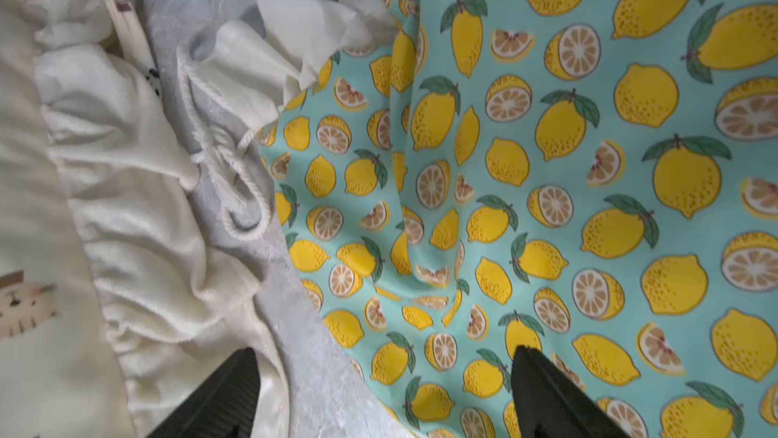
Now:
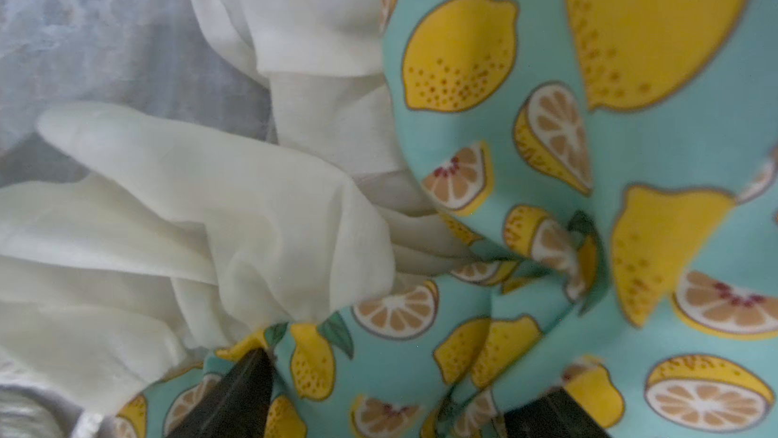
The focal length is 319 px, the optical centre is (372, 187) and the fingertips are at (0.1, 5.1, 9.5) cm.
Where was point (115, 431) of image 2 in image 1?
[253, 146]
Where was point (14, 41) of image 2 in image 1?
out of view
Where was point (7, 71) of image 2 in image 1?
out of view
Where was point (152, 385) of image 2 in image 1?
[266, 125]
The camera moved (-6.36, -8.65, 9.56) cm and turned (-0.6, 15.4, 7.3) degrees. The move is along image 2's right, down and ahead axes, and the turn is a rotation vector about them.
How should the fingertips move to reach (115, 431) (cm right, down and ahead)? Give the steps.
Match in image 1: (253, 146)
Lens distortion: small, but non-square pixels can throw off triangulation
Depth by eye ≈ 10.1 cm
Right of the camera ≈ -8.2 cm
Down from the camera ≈ 7.2 cm
Offset = (right, down, depth) − fingertips = (-8.2, 7.2, 10.1) − (0.1, 5.1, 9.5) = (-8.3, 2.1, 0.6) cm
Between the fingers? no
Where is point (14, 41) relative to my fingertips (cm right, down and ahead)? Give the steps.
Match in image 1: out of view, so can't triangulate
Depth by eye ≈ 10.3 cm
Right of the camera ≈ -11.6 cm
Down from the camera ≈ -4.4 cm
Offset = (right, down, depth) − fingertips = (-11.6, -4.4, 10.3) − (0.1, 5.1, 9.5) = (-11.7, -9.5, 0.8) cm
Between the fingers? no
